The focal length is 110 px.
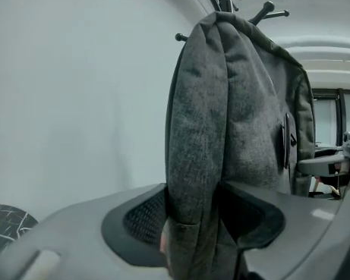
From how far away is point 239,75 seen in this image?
0.309 feet

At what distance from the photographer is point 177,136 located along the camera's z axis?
87mm

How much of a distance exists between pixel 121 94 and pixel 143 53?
0.37 metres

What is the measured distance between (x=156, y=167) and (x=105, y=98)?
1.626ft

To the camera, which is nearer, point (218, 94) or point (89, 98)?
point (218, 94)

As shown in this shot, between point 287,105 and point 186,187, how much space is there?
200 millimetres

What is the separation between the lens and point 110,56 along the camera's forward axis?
1.931 ft

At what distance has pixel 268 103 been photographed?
4.06 inches

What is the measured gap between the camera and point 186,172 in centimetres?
8.5

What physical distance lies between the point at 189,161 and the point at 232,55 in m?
0.12

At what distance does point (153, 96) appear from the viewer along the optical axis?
0.73 m

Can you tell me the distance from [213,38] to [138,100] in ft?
2.17

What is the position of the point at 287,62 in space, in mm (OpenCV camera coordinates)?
(190, -134, 113)

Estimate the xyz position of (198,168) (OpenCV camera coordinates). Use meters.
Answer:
(0.017, 0.022, 0.085)

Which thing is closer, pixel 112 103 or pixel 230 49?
pixel 230 49

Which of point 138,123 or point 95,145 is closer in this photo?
point 95,145

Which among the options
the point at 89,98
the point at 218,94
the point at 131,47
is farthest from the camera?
the point at 131,47

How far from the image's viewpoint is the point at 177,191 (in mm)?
87

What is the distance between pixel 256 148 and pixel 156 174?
2.211 ft

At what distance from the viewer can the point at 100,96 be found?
1.847 feet

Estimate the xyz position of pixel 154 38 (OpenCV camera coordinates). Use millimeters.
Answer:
(-201, -822, 747)

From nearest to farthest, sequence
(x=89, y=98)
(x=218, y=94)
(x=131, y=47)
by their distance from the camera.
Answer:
(x=218, y=94) < (x=89, y=98) < (x=131, y=47)

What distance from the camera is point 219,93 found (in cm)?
9.2
